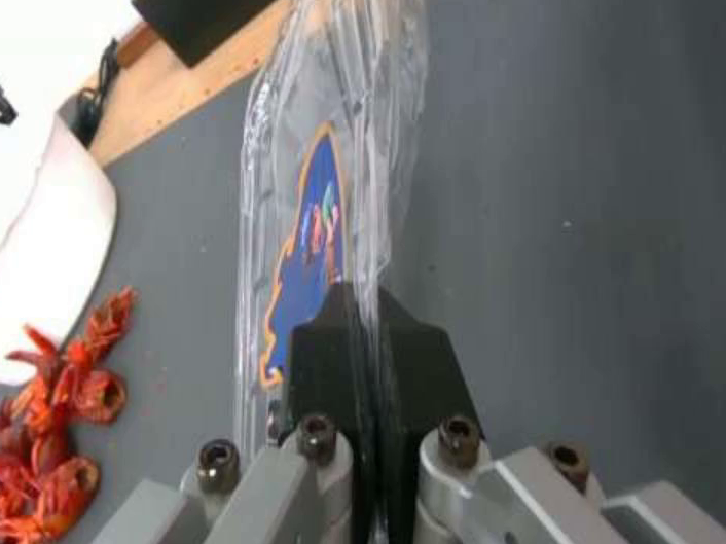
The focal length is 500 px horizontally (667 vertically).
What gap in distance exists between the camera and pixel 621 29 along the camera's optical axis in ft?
0.794

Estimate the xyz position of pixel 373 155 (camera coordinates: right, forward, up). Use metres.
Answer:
(0.002, 0.128, 0.022)

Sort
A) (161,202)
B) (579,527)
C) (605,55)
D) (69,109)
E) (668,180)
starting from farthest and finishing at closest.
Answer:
(69,109) → (161,202) → (605,55) → (668,180) → (579,527)

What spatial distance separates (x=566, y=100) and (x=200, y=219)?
272 millimetres

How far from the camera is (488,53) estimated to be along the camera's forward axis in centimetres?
28.4

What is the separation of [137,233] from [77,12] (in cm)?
41.8

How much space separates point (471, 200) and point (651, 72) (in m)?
0.083

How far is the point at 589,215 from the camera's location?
0.698ft

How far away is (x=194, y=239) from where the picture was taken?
15.13 inches

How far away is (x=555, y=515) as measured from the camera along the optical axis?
0.070 m

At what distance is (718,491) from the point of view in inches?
6.09

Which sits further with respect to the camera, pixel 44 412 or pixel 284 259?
pixel 44 412

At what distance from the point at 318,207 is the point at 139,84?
568 mm

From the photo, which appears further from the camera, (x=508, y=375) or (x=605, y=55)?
(x=605, y=55)

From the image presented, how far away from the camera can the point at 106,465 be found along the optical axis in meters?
0.328

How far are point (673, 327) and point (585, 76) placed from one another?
0.104 metres

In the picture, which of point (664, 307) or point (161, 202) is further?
point (161, 202)

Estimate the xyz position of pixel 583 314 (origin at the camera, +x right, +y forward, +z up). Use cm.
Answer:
(8.3, 19.7, -1.2)

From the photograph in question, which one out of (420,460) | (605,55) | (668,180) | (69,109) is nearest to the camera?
(420,460)

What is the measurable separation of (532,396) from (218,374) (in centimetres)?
18.8

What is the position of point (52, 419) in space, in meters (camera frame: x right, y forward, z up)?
(-0.231, 0.347, -0.082)

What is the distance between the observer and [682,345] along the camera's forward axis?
0.176 meters

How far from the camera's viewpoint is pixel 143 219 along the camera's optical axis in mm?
451
